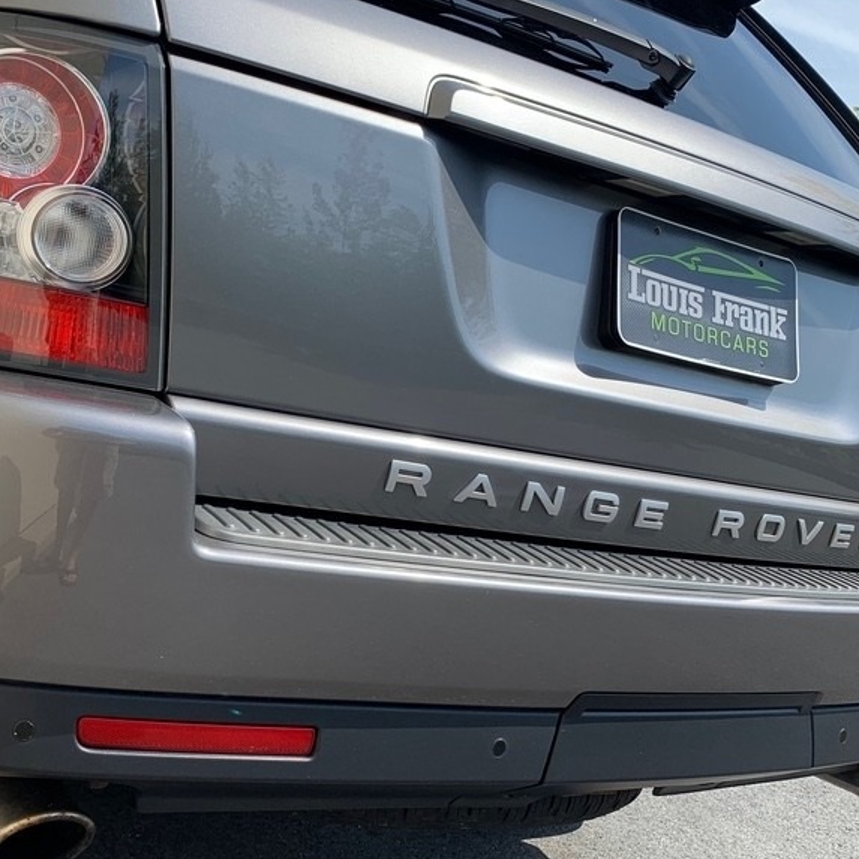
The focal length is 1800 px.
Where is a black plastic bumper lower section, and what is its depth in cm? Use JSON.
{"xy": [347, 729], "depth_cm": 207.1}
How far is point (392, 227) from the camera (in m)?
2.152
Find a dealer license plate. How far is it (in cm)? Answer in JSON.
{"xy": [703, 300], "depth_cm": 244.2}
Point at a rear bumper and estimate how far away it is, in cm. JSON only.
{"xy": [185, 603], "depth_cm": 194.4}
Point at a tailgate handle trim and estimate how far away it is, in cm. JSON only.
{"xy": [667, 168], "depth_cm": 238.2}
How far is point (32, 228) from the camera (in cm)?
196.7
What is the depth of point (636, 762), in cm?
228.6
